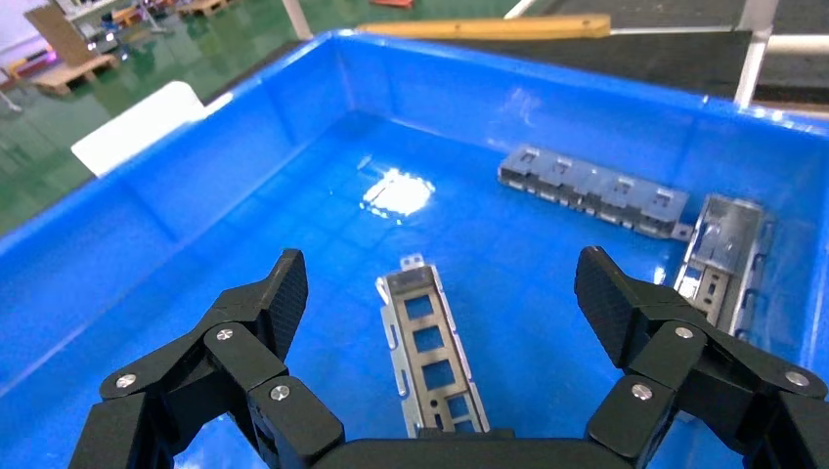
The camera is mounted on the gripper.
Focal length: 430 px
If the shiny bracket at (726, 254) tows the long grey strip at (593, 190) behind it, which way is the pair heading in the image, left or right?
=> right
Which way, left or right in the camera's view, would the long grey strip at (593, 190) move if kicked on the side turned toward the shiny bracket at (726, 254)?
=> left
